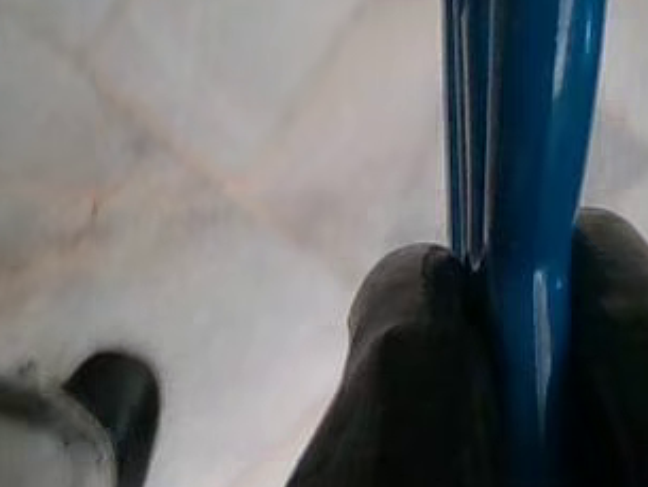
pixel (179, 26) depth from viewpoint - 64.3cm.
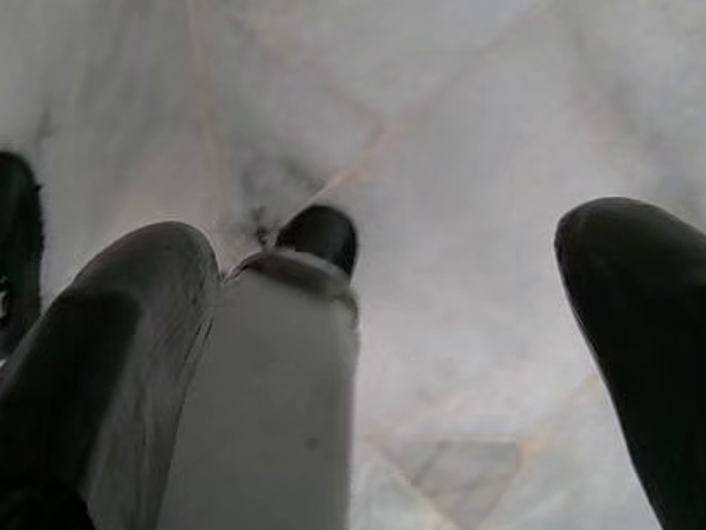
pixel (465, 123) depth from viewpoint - 60.5cm.
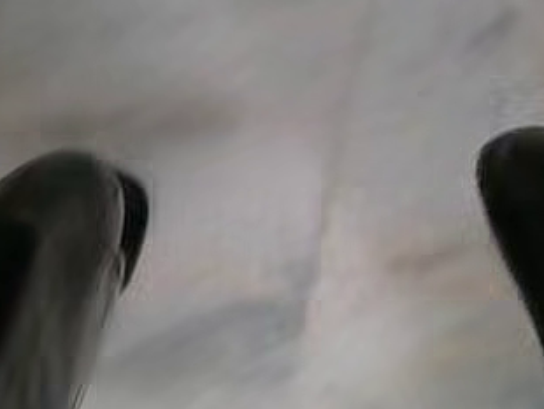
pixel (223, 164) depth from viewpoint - 63.8cm.
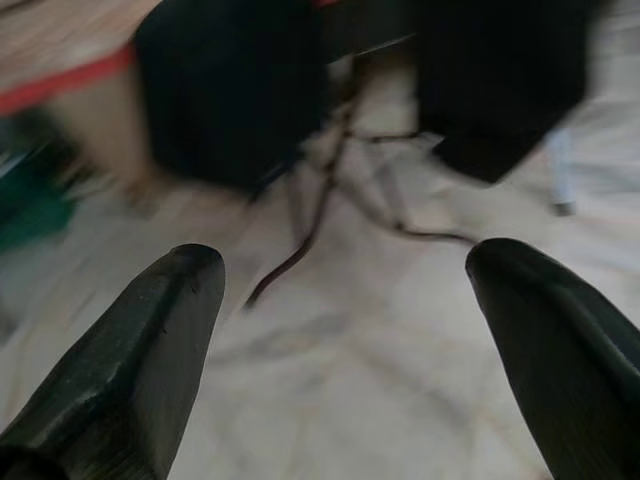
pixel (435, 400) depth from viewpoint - 78.5cm.
